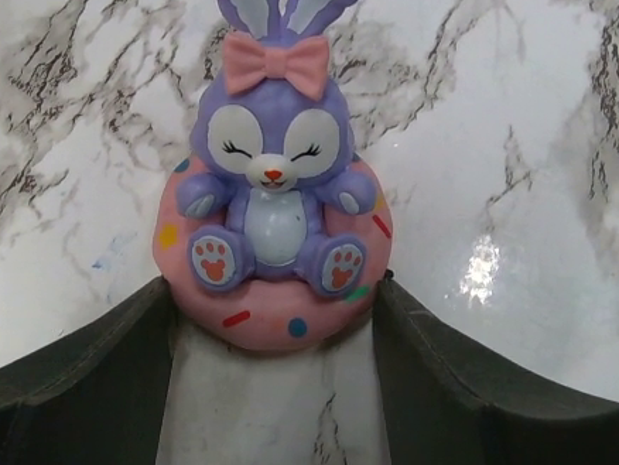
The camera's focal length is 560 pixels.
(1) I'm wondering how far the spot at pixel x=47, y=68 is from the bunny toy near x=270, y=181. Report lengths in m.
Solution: Approx. 0.097 metres
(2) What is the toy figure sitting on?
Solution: It is sitting on a pink ring with colorful sprinkle marks.
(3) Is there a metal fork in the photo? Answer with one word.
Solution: No
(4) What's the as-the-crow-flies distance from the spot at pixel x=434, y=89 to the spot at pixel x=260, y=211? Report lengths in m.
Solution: Approx. 0.080 metres
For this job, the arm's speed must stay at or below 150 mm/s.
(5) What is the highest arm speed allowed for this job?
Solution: 150 mm/s
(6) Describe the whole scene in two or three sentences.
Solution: A purple bunny toy with a pink bow and closed eyes sits on a pink ring decorated with colorful sprinkles. It is on a white surface with dark marble-like veins. Two dark gripper fingers reach in from the bottom of the view, one on each side of the toy.
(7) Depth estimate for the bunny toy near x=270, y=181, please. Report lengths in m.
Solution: Approx. 0.119 metres
